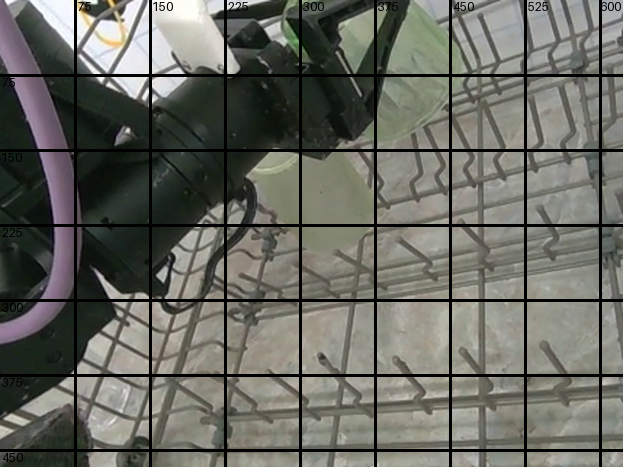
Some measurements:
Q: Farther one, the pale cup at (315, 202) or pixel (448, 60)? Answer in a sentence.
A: The pale cup at (315, 202) is farther.
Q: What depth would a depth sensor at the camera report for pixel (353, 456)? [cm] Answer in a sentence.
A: The depth is 42.2 centimeters.
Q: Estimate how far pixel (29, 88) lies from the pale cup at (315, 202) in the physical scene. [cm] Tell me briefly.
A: Close to 28.2 centimeters.
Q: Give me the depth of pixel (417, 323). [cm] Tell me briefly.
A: Close to 45.8 centimeters.
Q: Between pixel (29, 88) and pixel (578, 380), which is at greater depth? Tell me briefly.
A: pixel (578, 380)
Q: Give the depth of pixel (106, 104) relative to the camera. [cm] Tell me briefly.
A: Roughly 24.1 centimeters.
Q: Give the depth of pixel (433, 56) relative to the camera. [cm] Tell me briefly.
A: Close to 32.8 centimeters.
